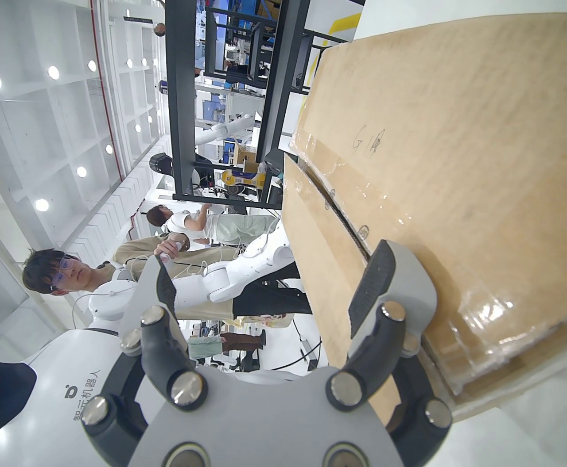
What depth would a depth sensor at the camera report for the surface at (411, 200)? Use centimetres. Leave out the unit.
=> 10.0
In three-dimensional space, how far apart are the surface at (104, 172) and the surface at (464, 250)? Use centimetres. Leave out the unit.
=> 677.7
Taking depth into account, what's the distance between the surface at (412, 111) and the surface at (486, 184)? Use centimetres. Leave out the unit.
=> 5.7
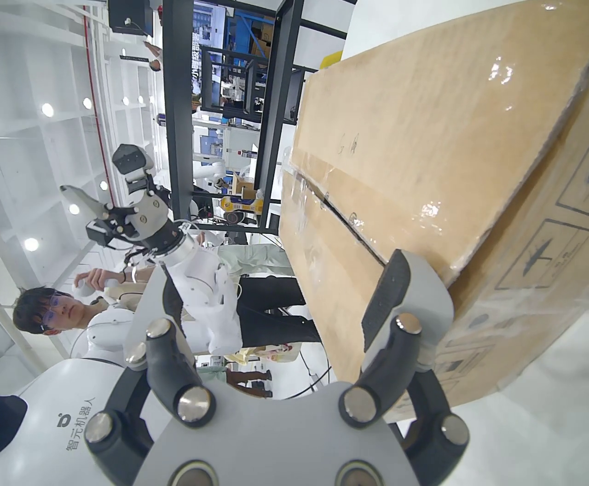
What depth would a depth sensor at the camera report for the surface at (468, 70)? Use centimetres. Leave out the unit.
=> 8.5
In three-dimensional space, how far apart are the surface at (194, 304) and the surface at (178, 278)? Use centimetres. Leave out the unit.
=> 7.4
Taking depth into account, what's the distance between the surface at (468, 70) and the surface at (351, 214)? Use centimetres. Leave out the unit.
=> 10.2
